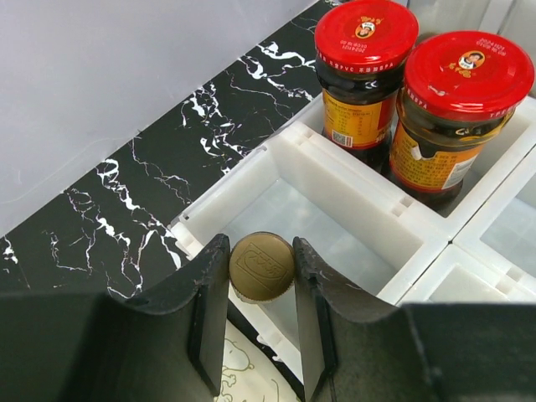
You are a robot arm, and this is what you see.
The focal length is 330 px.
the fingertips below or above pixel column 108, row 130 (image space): below
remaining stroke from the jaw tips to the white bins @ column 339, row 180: 0.08 m
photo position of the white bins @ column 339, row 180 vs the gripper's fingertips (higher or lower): higher
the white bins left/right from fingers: 0.05 m right
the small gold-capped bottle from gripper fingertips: 0.02 m
